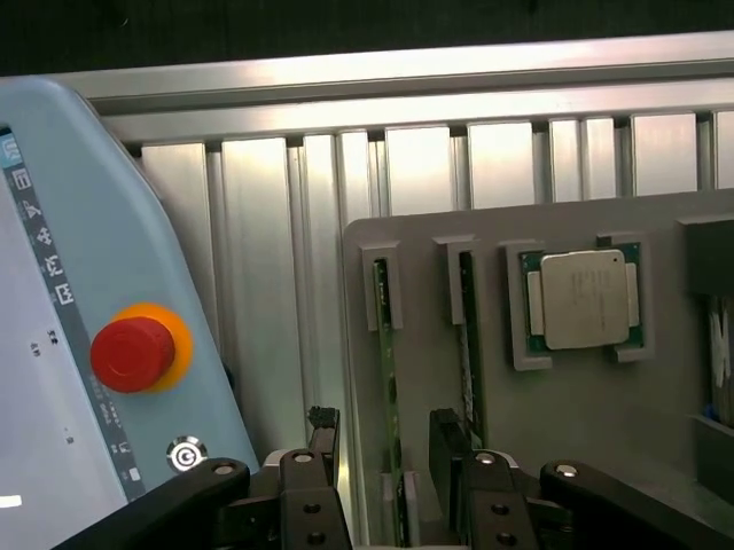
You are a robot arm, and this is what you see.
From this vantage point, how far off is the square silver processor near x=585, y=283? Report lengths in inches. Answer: Approximately 7.9 in.
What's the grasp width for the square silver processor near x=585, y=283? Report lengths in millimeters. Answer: 38 mm wide.
